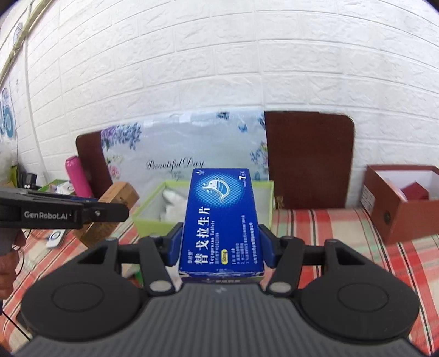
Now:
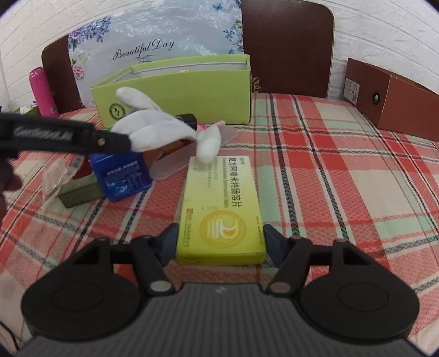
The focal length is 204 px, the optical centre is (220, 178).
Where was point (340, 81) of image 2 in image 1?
[358, 187]
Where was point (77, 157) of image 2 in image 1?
hidden
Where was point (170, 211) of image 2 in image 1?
hidden
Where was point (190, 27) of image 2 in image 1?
[218, 148]
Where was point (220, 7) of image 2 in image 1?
[245, 128]
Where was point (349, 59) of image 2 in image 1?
[367, 165]
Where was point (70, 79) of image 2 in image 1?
[106, 174]
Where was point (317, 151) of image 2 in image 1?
hidden
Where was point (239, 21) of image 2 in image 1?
[264, 143]
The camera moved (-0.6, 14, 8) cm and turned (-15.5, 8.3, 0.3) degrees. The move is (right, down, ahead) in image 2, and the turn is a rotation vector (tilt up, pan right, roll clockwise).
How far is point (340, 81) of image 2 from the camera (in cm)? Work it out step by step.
In image 1: (358, 187)
Lens distortion: too large to triangulate
Depth ≈ 41.2 cm
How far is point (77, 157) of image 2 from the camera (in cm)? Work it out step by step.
In image 1: hidden, so can't triangulate
Depth ≈ 23.6 cm
